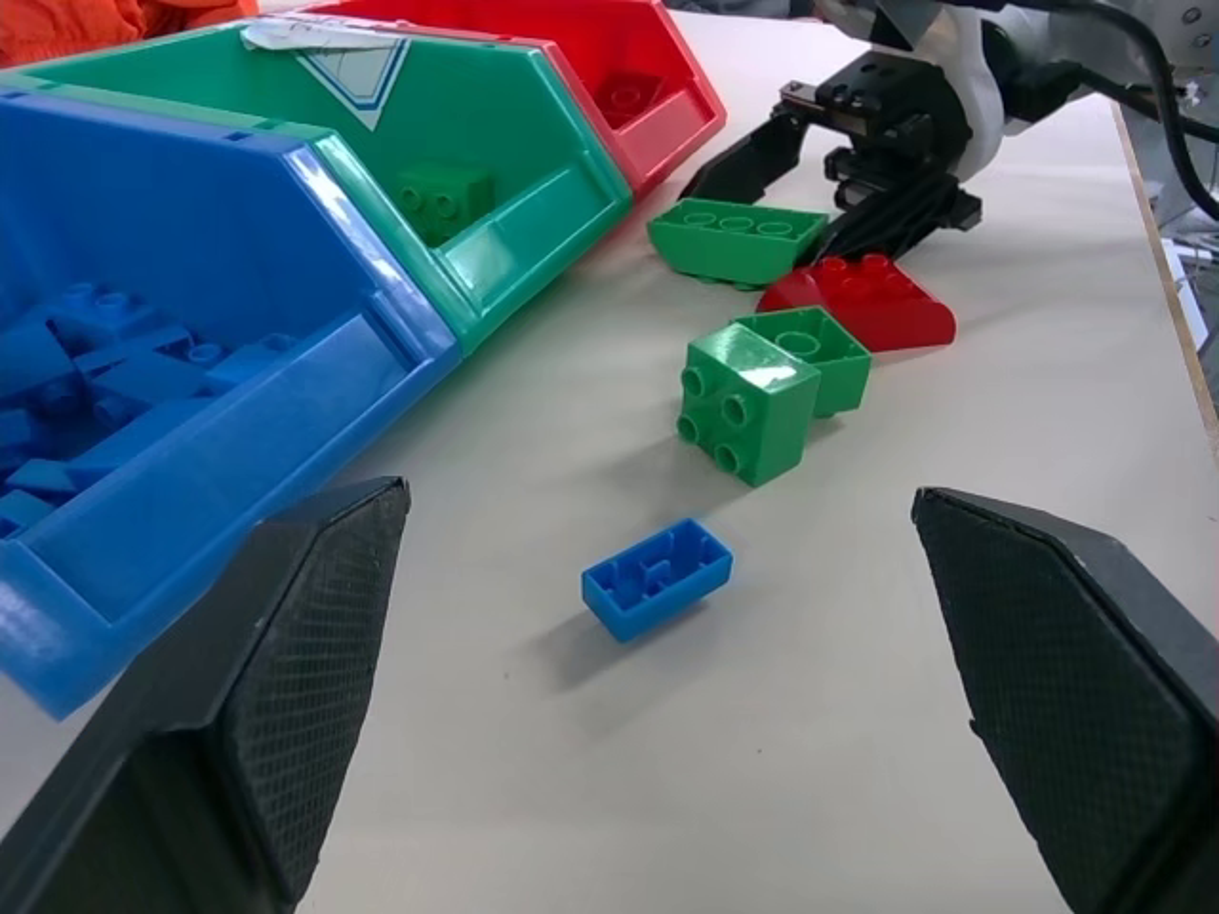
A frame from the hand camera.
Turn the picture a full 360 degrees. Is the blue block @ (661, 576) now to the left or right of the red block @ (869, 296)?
Left
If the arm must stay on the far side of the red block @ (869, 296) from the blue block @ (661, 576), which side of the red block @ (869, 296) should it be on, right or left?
Right
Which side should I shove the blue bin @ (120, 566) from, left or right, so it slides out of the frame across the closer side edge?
Right
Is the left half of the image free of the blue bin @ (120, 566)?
No
